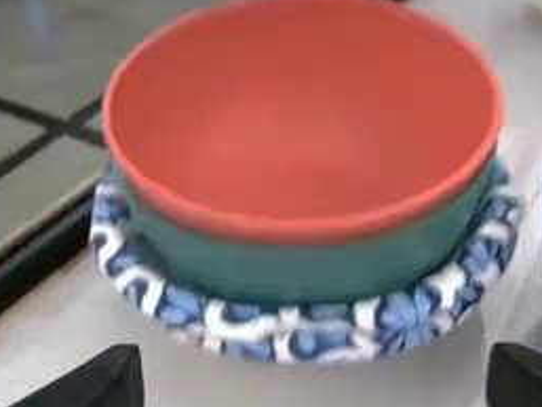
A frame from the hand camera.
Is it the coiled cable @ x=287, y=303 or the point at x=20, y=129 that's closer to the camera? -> can't see any coiled cable
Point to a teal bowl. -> x=296, y=258
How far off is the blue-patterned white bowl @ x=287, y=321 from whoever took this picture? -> around 0.247 m
